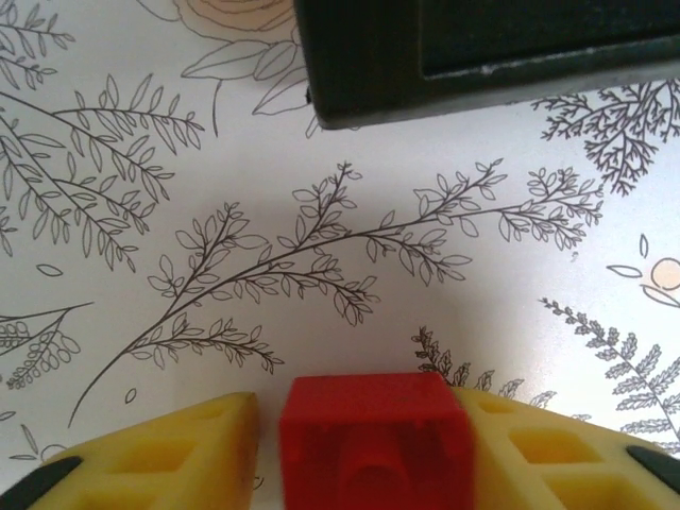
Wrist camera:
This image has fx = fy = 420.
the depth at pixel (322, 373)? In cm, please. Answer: 9.4 cm
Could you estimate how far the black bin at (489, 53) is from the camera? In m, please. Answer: 0.056 m
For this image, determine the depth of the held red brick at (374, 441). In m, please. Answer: 0.072 m
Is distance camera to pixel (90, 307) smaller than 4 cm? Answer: no
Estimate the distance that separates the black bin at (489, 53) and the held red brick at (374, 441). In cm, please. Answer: 6.3 cm
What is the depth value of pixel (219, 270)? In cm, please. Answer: 9.2 cm
